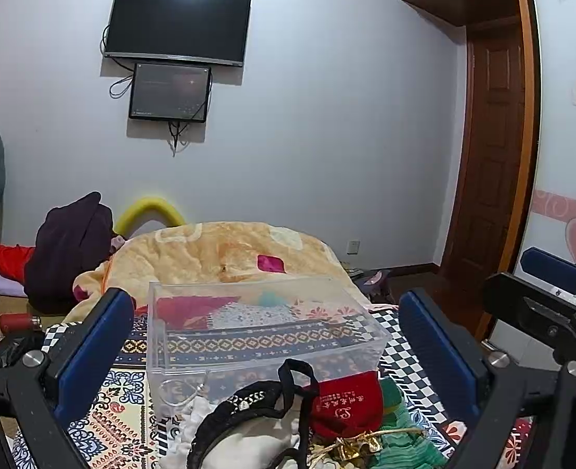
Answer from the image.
### how far is it the spot at pixel 201,404 to the pale wall at 319,113
Roughly is fine.
Around 1.8 m.

### Which one is closer to the lens, the dark television at 178,22 or the pale wall at 319,113, in this image?
The dark television.

### Camera-to-smaller screen at 170,93 range? Roughly is fine.
Around 1.4 m.

### Work out how far the wooden door at 493,155 is from the camera's viewpoint. Roughly is fine.
Around 1.9 m.

